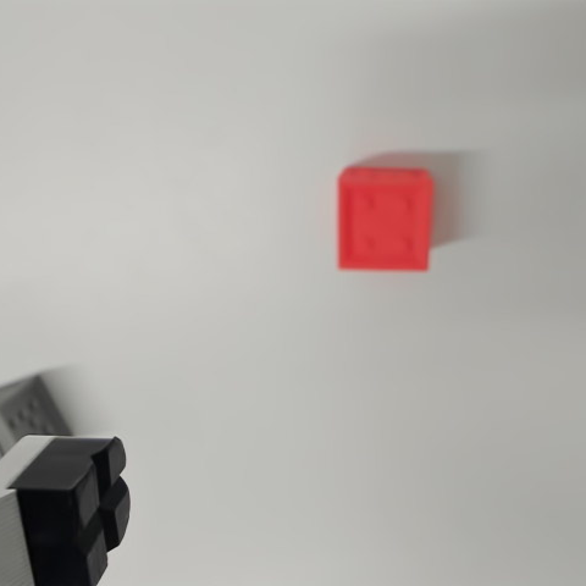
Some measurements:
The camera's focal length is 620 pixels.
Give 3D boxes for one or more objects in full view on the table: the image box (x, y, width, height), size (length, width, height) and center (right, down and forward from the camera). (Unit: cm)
1. red toy brick: [339, 167, 94, 104]; [5.5, 5.2, 5.2]; [5.7, -4.8, 37.6] cm

